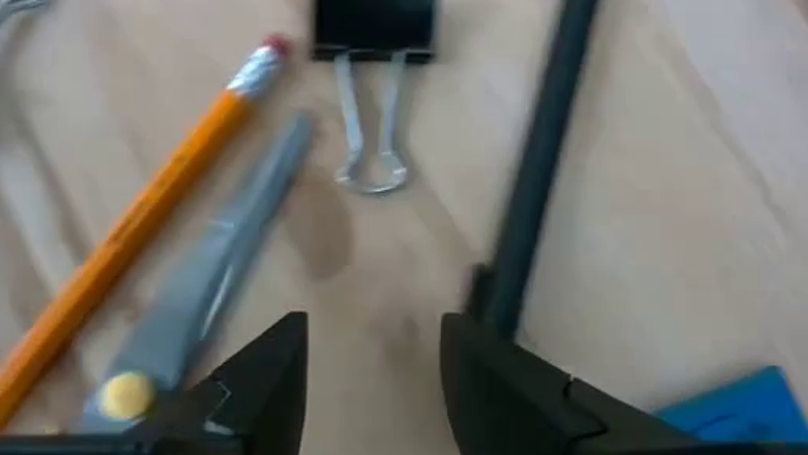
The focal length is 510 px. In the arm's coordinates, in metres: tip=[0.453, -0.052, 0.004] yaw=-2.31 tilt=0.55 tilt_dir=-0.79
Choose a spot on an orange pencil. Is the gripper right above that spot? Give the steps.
Orange pencil: at (123, 232)
Spot straight below the gripper: (378, 341)
Gap right in the picture ≈ -0.060 m
Gap up in the picture ≈ 0.025 m
Picture right, in the arm's axes = (cos(yaw), sin(yaw)) = (cos(-2.31), sin(-2.31)) = (-0.674, -0.739)
Picture up, in the arm's axes = (-sin(yaw), cos(yaw)) = (0.739, -0.674)
Move = gap right × picture right + gap up × picture up = -0.060 × (-0.674, -0.739) + 0.025 × (0.739, -0.674) = (0.059, 0.027) m
Target = tip + move = (0.453, -0.052) + (0.059, 0.027) = (0.512, -0.025) m
Distance to move = √(0.059² + 0.027²) = 0.065 m
Lined up (within 0.02 m)? 0.065 ≥ 0.02, so no
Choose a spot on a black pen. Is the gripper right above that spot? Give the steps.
Black pen: at (542, 137)
Spot straight below the gripper: (378, 341)
Gap right in the picture ≈ 0.042 m
Gap up in the picture ≈ 0.050 m
Picture right, in the arm's axes = (cos(yaw), sin(yaw)) = (cos(-2.31), sin(-2.31)) = (-0.674, -0.739)
Picture up, in the arm's axes = (-sin(yaw), cos(yaw)) = (0.739, -0.674)
Move = gap right × picture right + gap up × picture up = 0.042 × (-0.674, -0.739) + 0.050 × (0.739, -0.674) = (0.009, -0.065) m
Target = tip + move = (0.453, -0.052) + (0.009, -0.065) = (0.462, -0.117) m
Distance to move = √(0.009² + (-0.065)²) = 0.066 m
Lined up (within 0.02 m)? 0.066 ≥ 0.02, so no
